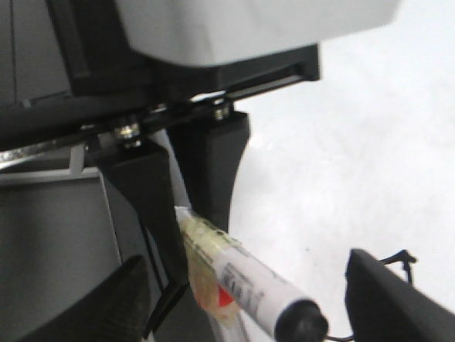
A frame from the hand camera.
> Give the horizontal offset in the image from the fingertips to the marker at [289, 316]. (Unit: centimetres) Use signs: + is right.
0.9
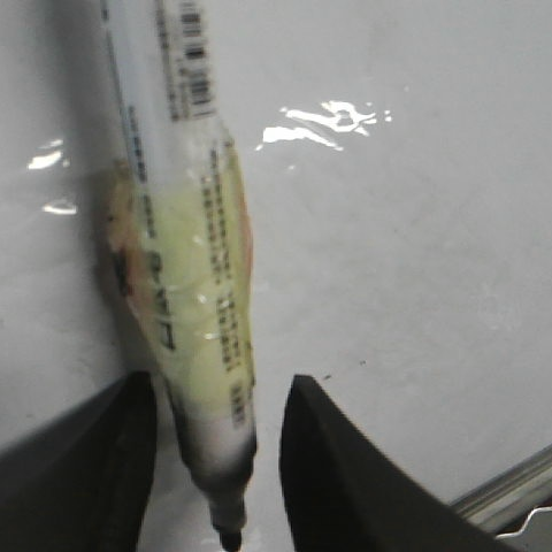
> Give the horizontal offset in the image from the fingertips to the marker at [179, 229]. (Unit: centimetres) Use signs: + is right.
-0.6
